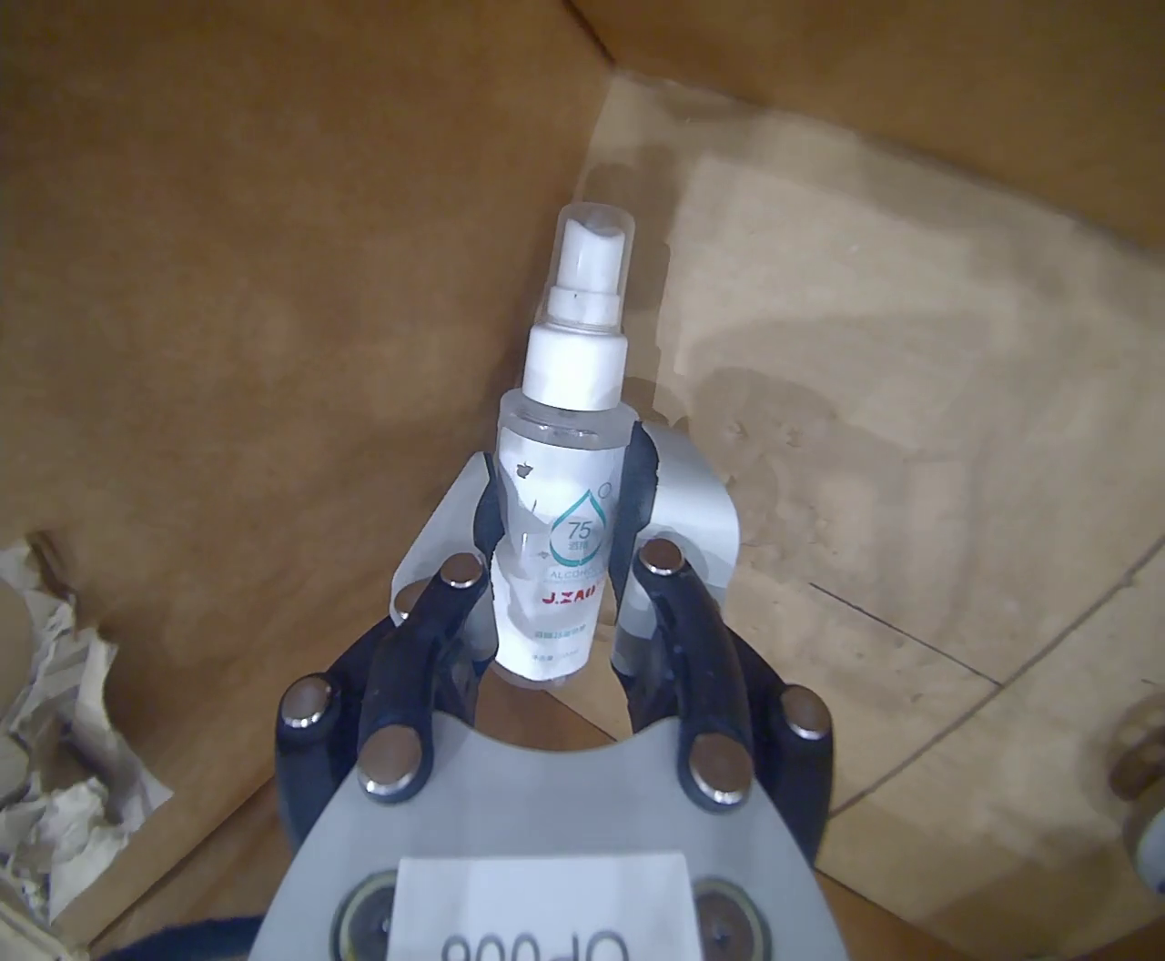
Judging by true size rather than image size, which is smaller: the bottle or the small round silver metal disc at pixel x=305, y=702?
small round silver metal disc
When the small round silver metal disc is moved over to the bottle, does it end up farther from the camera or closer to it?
farther
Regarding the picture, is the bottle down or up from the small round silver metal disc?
up
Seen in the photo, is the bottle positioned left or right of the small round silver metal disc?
right
